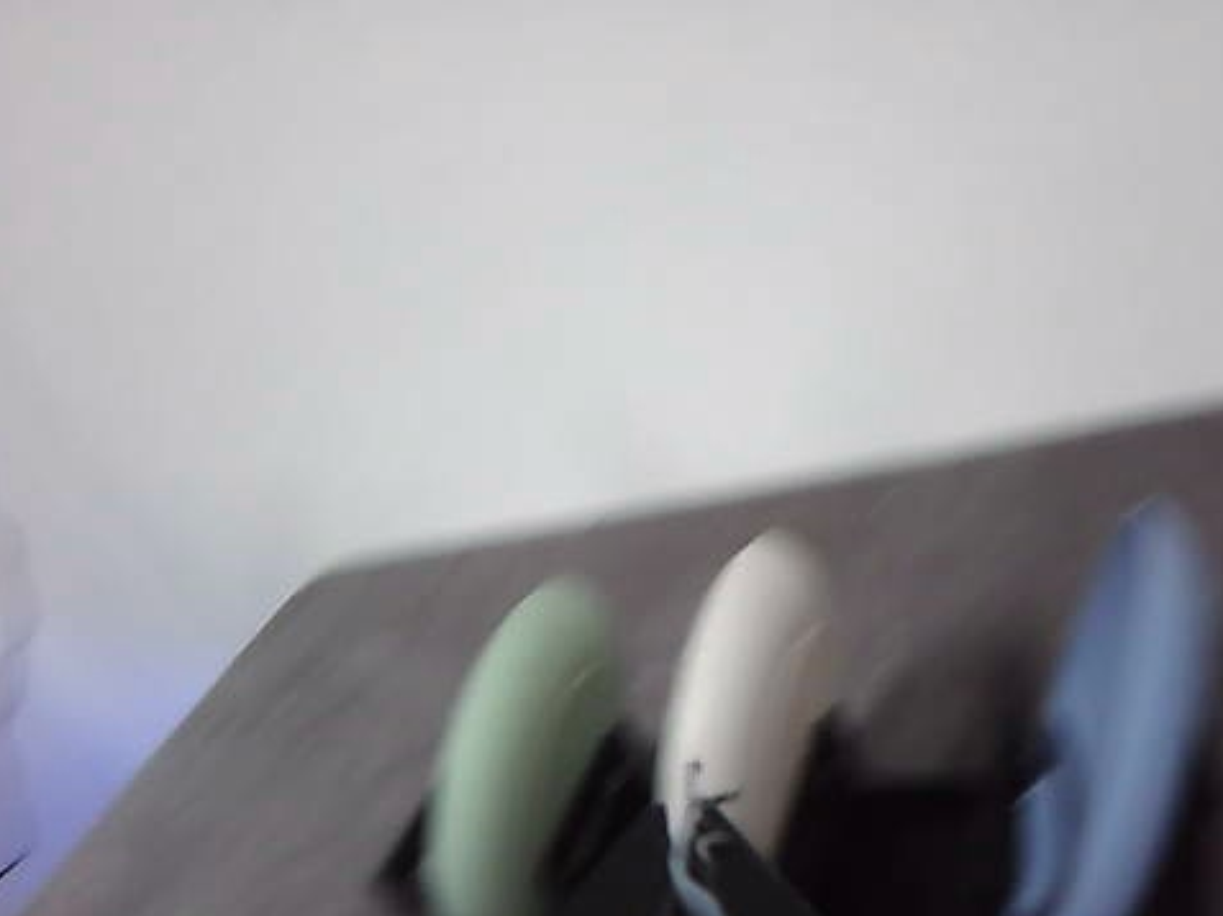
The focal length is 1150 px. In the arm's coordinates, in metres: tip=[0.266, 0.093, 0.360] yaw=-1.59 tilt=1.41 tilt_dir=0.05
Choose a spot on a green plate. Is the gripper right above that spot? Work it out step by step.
Green plate: at (519, 755)
Spot straight below the gripper: below the image
Error right in the image ≈ -0.160 m
Error up in the image ≈ 0.324 m
Image right, in the arm's axes = (cos(yaw), sin(yaw)) = (cos(-1.59), sin(-1.59)) = (-0.019, -1.000)
Image up, in the arm's axes = (-sin(yaw), cos(yaw)) = (1.000, -0.019)
Move = error right × image right + error up × image up = -0.160 × (-0.019, -1.000) + 0.324 × (1.000, -0.019) = (0.327, 0.154) m
Goal = tip + move = (0.266, 0.093) + (0.327, 0.154) = (0.593, 0.247) m
Length of the move = √(0.327² + 0.154²) = 0.361 m
Lined up (within 0.02 m)? 0.361 ≥ 0.02, so no
